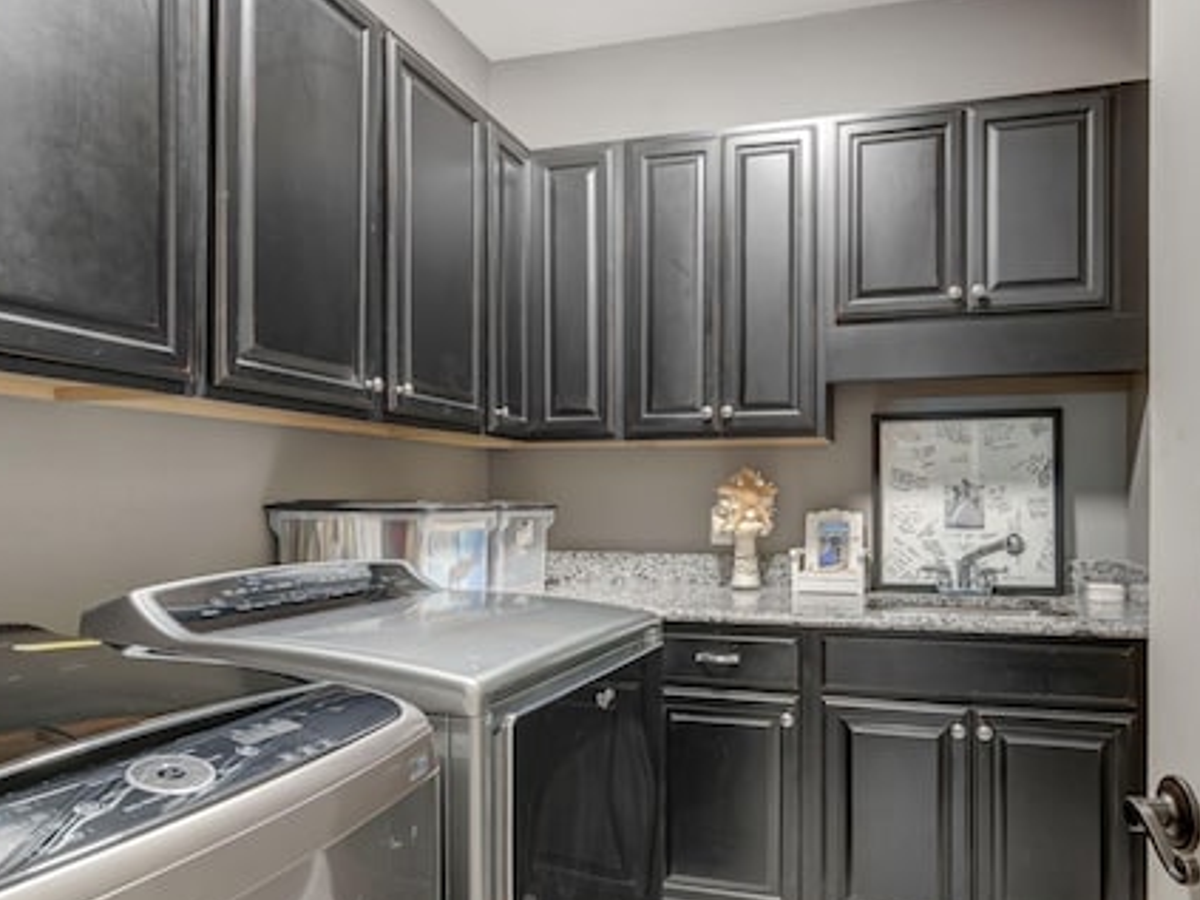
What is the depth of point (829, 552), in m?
2.672
